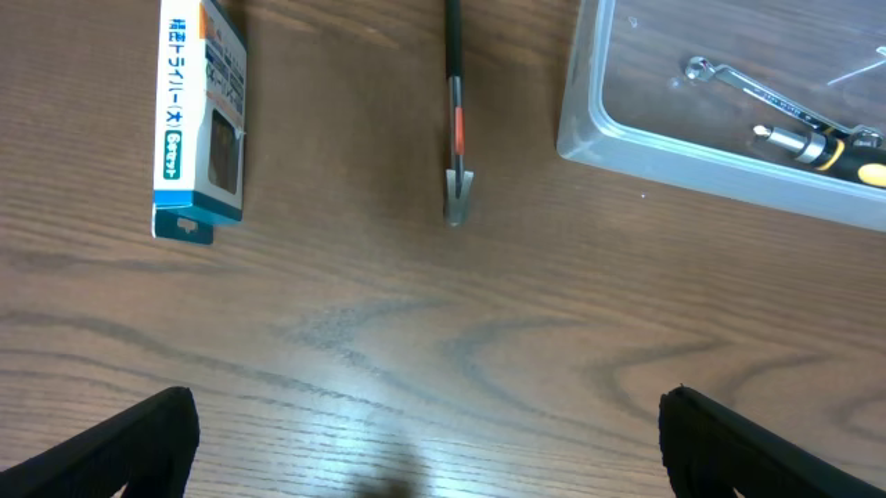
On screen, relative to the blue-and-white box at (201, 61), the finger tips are lower.
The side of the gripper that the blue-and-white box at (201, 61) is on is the left.
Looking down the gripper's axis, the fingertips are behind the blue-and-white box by 7.9 in.
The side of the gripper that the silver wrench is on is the right.
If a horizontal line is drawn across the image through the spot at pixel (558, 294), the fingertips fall below it.
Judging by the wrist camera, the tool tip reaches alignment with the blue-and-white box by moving up.
